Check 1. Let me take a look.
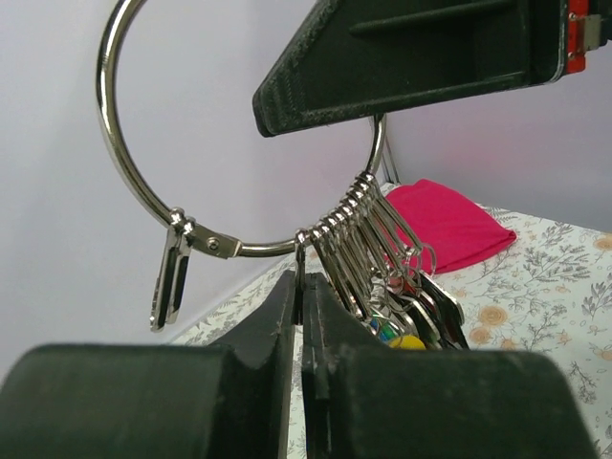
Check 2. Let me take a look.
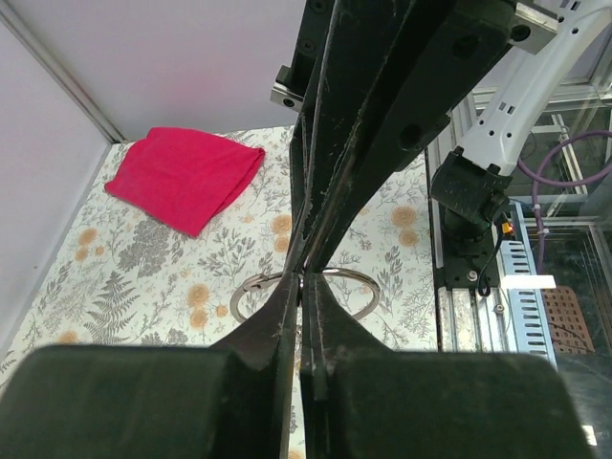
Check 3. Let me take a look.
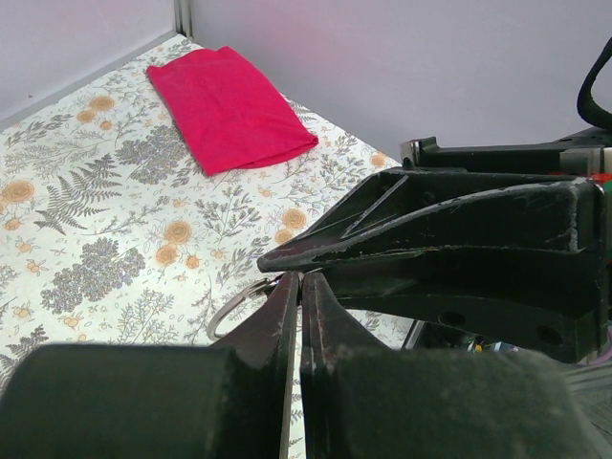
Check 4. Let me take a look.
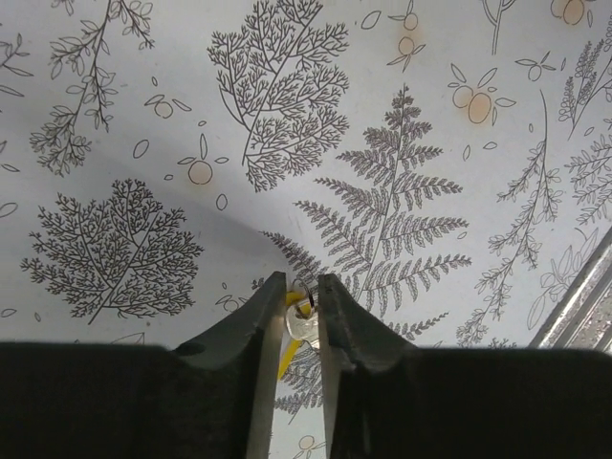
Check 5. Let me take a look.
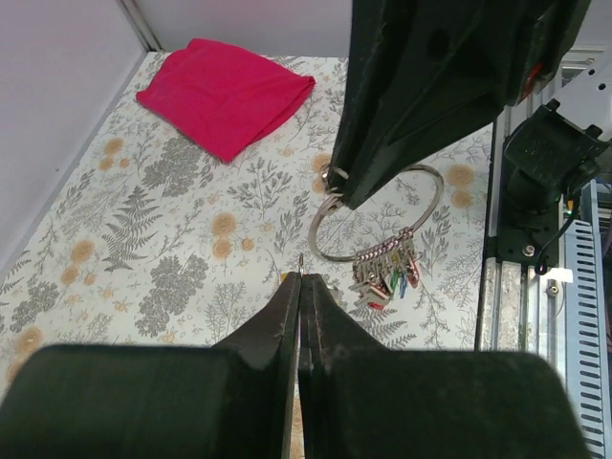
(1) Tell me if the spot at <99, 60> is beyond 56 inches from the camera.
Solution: No
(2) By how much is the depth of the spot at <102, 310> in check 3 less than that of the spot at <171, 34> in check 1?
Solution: 7.0 inches
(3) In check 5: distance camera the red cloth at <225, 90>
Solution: Around 26.5 inches
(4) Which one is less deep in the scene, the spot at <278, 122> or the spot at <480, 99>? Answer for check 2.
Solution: The spot at <480, 99>
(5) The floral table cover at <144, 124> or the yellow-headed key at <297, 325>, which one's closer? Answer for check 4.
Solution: The floral table cover
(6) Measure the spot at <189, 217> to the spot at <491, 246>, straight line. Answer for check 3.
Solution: Around 20.1 inches
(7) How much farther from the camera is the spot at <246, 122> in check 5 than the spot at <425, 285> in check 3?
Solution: 19.1 inches
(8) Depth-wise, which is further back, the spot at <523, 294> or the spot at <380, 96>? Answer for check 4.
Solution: The spot at <523, 294>
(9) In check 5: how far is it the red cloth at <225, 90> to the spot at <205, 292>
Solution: Around 14.7 inches
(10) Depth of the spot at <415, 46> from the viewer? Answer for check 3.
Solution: Around 24.3 inches
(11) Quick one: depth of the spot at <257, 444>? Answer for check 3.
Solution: Around 2.2 inches
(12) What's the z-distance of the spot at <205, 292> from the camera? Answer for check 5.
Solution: Around 20.5 inches
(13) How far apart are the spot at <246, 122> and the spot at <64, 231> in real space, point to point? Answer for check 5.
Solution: Around 14.0 inches
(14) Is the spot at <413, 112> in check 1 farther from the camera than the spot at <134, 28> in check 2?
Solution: Yes
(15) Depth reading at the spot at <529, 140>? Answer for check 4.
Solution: Around 6.7 inches
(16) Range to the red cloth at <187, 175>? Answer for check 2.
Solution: Around 28.7 inches
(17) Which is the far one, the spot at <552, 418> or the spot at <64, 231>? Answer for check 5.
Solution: The spot at <64, 231>
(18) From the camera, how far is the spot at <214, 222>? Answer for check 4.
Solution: Around 5.8 inches
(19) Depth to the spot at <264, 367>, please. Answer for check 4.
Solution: Around 3.6 inches
